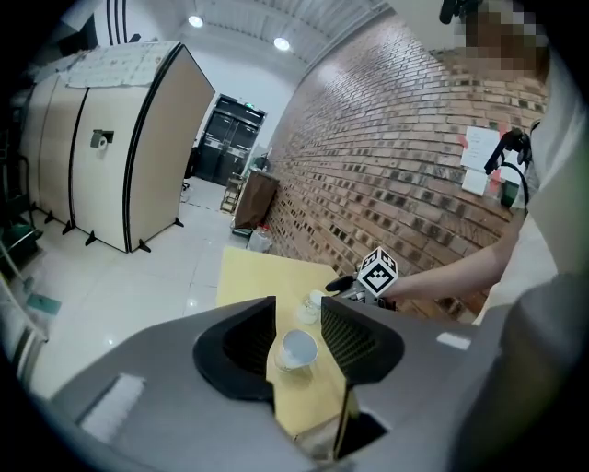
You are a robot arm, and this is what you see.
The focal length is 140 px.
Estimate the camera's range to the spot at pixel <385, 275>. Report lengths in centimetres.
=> 26.7cm
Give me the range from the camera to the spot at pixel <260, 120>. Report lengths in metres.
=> 4.266m
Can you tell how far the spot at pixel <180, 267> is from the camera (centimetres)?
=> 109.0cm
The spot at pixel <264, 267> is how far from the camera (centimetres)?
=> 54.7cm
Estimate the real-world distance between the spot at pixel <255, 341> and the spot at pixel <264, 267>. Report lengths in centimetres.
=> 49.7cm
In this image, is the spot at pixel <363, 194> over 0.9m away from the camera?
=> no
